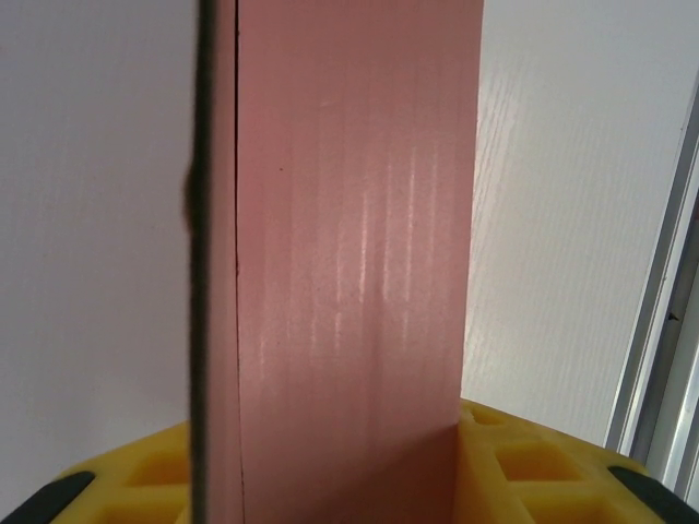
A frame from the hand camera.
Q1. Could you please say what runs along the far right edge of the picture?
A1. A silvery metal-looking rail

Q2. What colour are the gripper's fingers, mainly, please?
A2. Mostly yellow

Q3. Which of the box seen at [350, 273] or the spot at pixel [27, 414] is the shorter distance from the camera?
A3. The box seen at [350, 273]

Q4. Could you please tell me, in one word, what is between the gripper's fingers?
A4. Box

